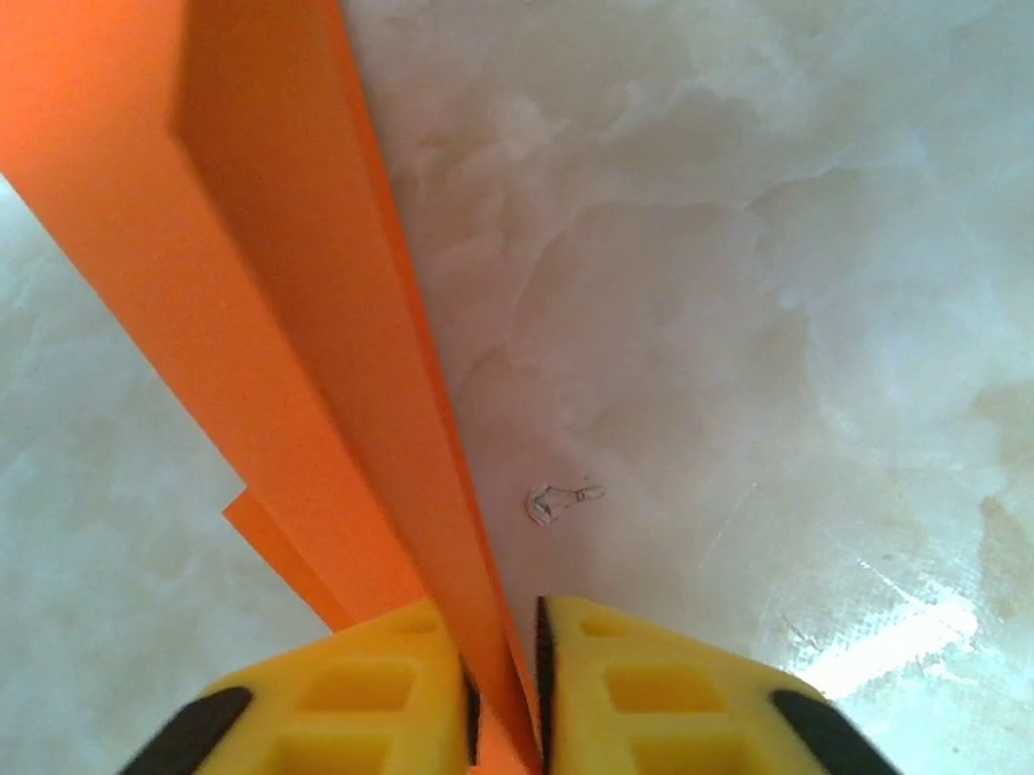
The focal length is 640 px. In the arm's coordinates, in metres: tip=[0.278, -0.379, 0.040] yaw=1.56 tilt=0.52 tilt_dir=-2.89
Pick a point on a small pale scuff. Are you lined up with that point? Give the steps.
Small pale scuff: pixel (563, 501)
Going straight down, the gripper lands at: (531, 582)
Error right in the image ≈ 0.006 m
Error up in the image ≈ 0.015 m
Image right, in the arm's axes = (cos(yaw), sin(yaw)) = (cos(1.56), sin(1.56)) = (0.011, 1.000)
Image up, in the arm's axes = (-sin(yaw), cos(yaw)) = (-1.000, 0.011)
Move = error right · image right + error up · image up = 0.006 · (0.011, 1.000) + 0.015 · (-1.000, 0.011) = (-0.015, 0.006) m
Goal = tip + move = (0.278, -0.379) + (-0.015, 0.006) = (0.263, -0.373) m
Length of the move = √((-0.015)² + 0.006²) = 0.016 m
Lined up (within 0.02 m)? 0.016 < 0.02, so yes
